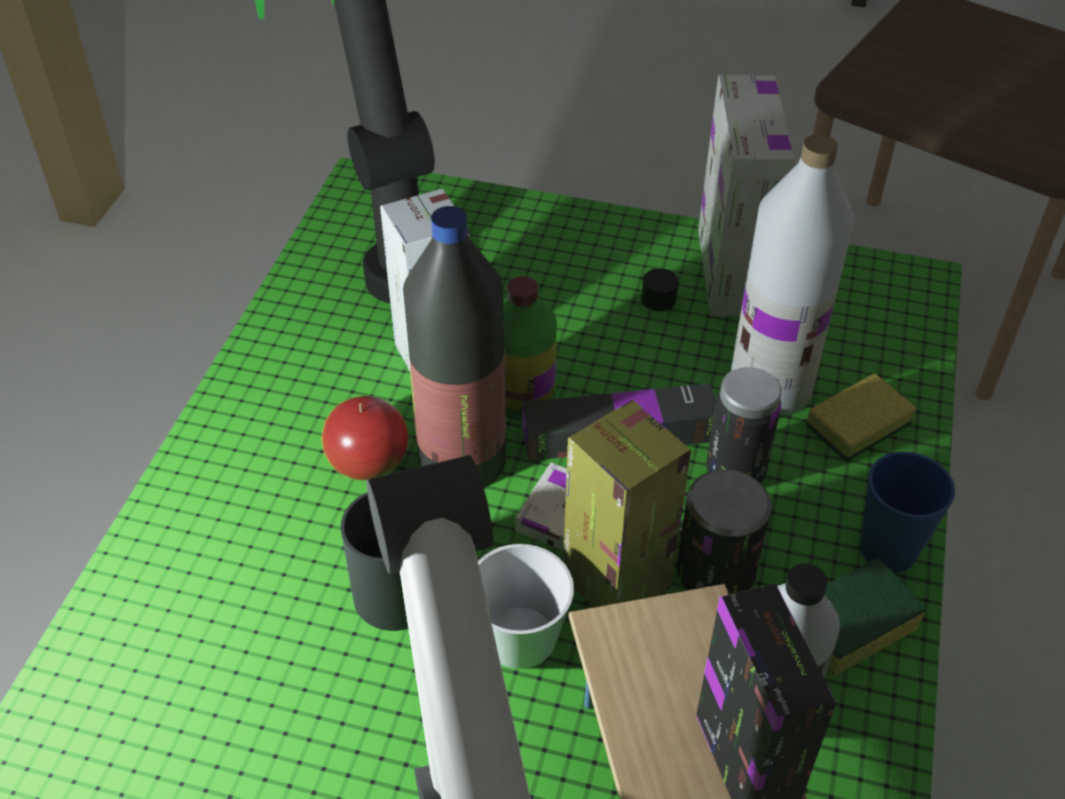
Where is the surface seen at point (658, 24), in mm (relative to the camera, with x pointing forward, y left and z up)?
(2989, -297, 888)

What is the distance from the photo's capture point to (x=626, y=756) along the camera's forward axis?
3.089 feet

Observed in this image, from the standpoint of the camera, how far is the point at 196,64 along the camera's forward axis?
2.865 m

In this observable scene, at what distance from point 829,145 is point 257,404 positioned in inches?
24.90

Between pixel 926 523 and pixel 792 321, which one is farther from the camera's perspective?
pixel 792 321

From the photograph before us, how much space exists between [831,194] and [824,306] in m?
0.124

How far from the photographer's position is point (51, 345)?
7.377 feet

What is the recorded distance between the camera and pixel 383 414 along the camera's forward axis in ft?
3.995

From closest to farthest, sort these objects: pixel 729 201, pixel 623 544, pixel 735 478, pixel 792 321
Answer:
pixel 623 544
pixel 735 478
pixel 792 321
pixel 729 201

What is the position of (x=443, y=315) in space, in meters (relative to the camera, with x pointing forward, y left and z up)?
(1.074, 0.076, 0.071)

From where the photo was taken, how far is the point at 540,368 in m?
1.262

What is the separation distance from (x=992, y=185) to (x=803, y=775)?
6.550 ft

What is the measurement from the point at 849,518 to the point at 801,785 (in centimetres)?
40.3

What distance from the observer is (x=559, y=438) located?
1.254 m

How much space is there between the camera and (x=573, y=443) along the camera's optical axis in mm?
1031

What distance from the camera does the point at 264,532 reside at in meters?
1.212

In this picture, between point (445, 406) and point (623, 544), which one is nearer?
point (623, 544)
